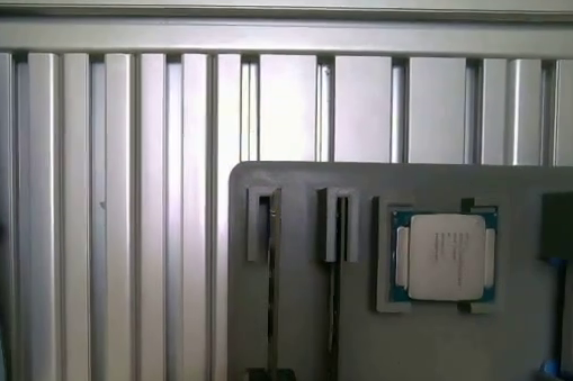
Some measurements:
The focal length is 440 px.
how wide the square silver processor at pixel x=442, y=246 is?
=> Roughly 1.9 in
